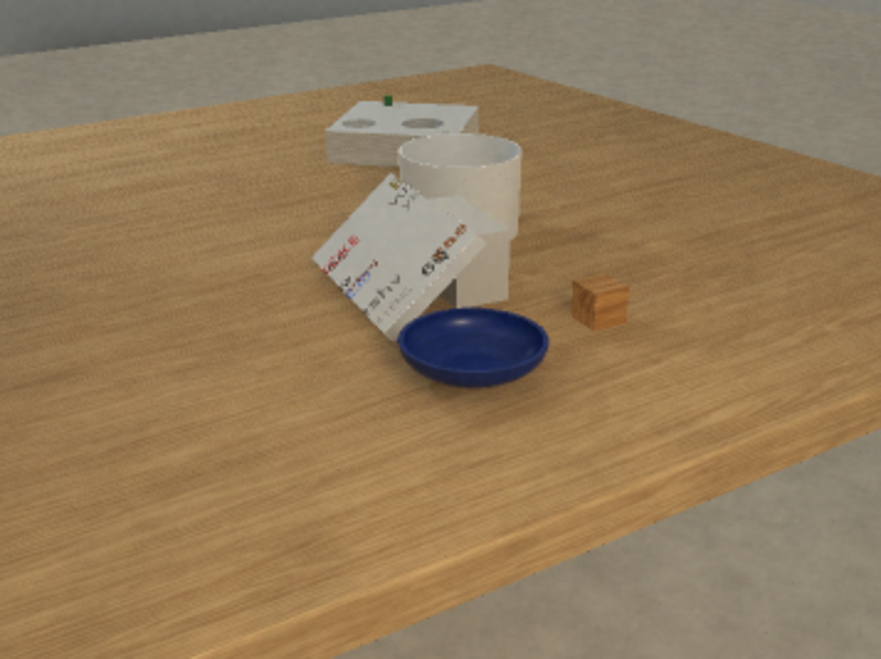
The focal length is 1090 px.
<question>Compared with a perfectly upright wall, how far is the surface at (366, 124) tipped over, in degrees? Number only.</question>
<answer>85</answer>
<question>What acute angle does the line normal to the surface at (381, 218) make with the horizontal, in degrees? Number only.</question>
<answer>49</answer>
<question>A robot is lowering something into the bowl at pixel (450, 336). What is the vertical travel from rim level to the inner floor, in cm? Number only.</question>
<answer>2.0</answer>
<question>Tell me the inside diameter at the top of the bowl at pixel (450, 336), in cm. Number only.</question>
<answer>8.1</answer>
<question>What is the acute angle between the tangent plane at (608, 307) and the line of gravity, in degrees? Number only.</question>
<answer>1</answer>
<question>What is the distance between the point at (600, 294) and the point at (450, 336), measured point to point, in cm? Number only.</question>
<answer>10.0</answer>
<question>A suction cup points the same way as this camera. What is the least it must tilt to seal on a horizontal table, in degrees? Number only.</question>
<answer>65</answer>
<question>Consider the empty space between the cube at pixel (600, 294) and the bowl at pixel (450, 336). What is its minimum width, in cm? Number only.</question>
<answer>5.3</answer>
